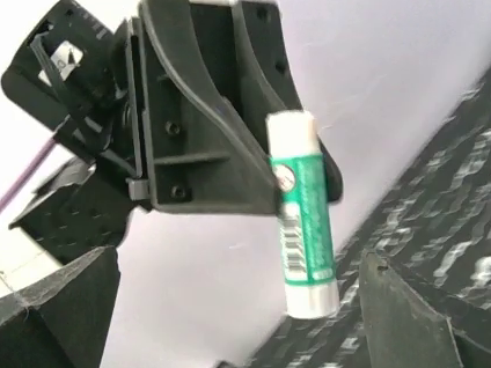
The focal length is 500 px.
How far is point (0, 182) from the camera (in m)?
0.685
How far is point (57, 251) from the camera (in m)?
0.333
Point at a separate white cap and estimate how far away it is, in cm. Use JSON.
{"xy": [291, 125], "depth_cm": 17.8}
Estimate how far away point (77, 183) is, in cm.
31.8
